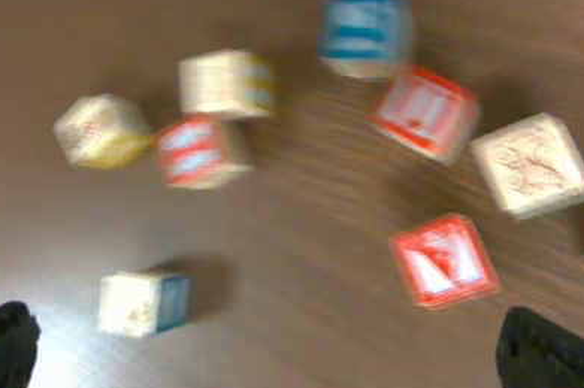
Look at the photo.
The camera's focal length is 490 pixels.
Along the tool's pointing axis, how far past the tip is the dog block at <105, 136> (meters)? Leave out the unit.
0.188
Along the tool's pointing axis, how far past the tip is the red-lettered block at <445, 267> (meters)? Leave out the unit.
0.085
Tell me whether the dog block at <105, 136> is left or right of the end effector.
left
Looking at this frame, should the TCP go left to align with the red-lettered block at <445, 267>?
no
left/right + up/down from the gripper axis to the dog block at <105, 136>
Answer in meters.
0.094 to the left, 0.038 down
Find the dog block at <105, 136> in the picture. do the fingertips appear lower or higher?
lower
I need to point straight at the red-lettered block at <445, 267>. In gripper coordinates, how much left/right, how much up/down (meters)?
0.072 to the right, 0.051 down
